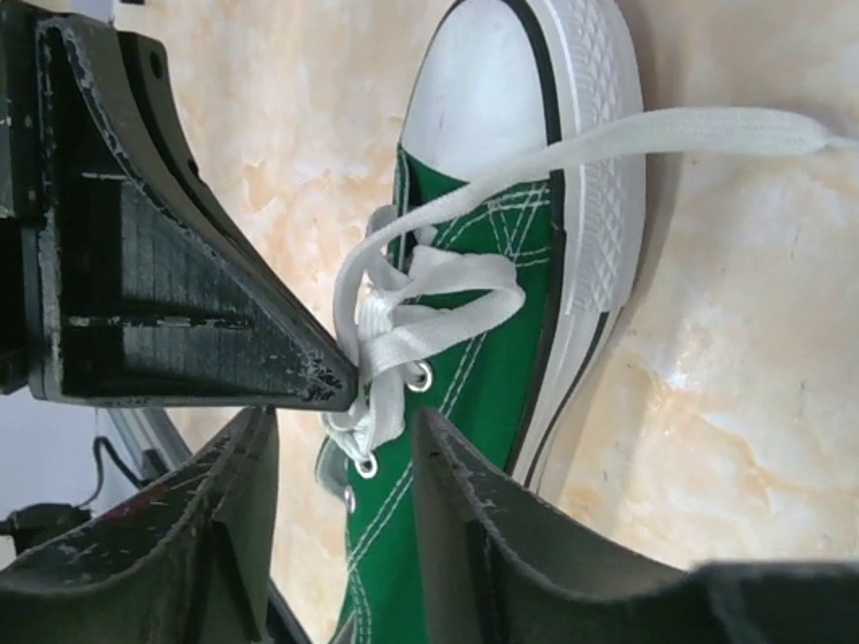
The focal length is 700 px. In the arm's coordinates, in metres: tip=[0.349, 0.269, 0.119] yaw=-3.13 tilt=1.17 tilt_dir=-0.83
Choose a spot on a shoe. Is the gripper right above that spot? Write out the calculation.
Shoe: at (475, 330)
Going straight down, the gripper lands at: (640, 372)
Error right in the picture ~ -0.018 m
Error up in the picture ~ 0.013 m
Picture right, in the arm's axes = (cos(yaw), sin(yaw)) = (cos(-3.13), sin(-3.13)) = (-1.000, -0.012)
Picture up, in the arm's axes = (-sin(yaw), cos(yaw)) = (0.012, -1.000)
Move = error right * picture right + error up * picture up = -0.018 * (-1.000, -0.012) + 0.013 * (0.012, -1.000) = (0.018, -0.013) m
Goal = tip + move = (0.349, 0.269) + (0.018, -0.013) = (0.367, 0.256) m
Distance to move = sqrt(0.018**2 + (-0.013)**2) = 0.022 m
Lined up (within 0.02 m)? 0.022 >= 0.02, so no
